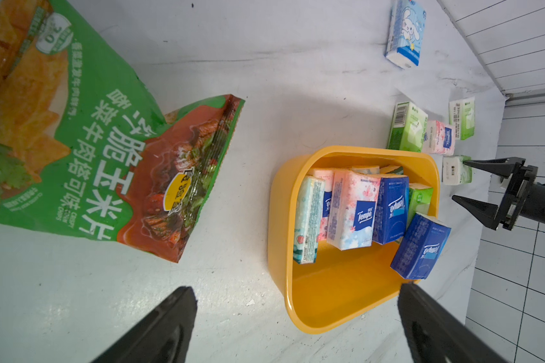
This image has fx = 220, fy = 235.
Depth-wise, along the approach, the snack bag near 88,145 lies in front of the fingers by 1.6 inches.
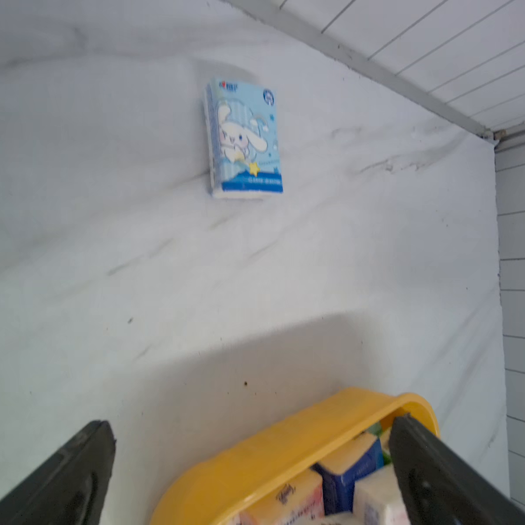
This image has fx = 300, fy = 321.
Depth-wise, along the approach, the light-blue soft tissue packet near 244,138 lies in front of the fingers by 5.9 inches.
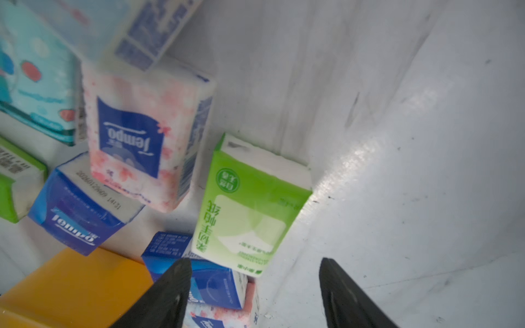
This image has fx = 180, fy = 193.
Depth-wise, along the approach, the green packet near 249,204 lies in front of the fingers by 0.5 inches.
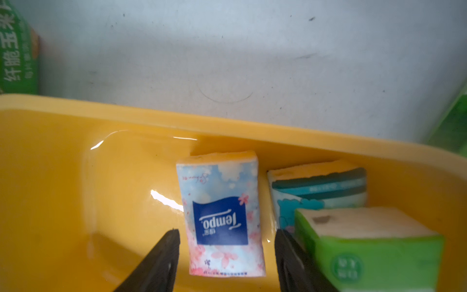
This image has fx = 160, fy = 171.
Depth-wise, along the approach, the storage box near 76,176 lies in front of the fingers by 1.7 inches.
